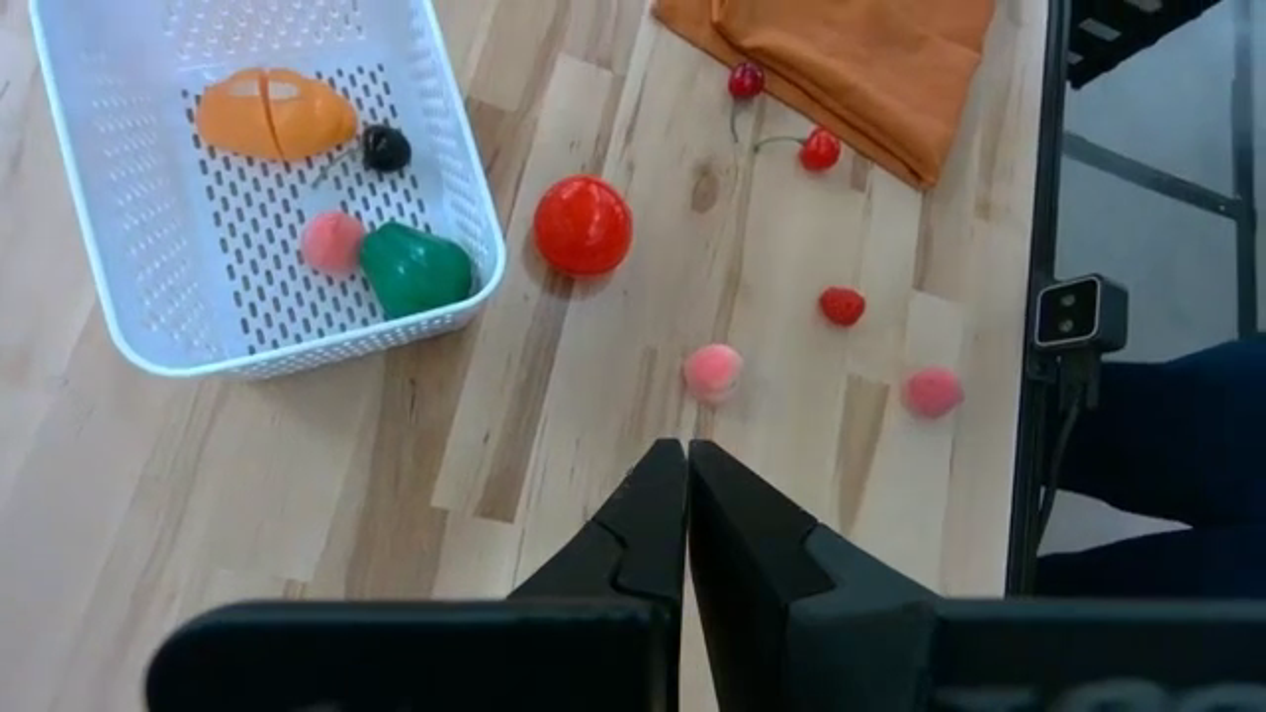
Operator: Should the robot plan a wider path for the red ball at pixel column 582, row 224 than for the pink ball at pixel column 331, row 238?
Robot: Yes.
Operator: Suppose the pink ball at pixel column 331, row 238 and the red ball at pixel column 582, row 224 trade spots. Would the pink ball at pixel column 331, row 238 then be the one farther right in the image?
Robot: Yes.
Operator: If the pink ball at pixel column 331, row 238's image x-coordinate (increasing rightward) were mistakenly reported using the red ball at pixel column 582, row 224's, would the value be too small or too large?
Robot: Too large.
